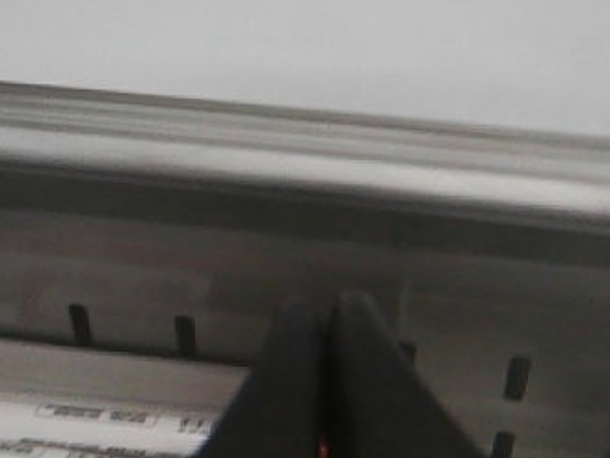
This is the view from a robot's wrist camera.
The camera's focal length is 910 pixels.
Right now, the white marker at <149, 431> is 0.230 m from the gripper tips.
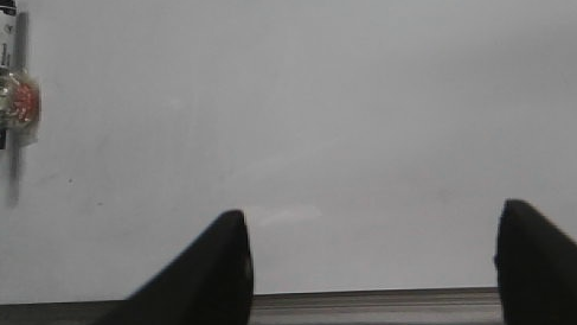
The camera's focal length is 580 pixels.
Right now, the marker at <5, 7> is 0.425 m from the gripper tips.
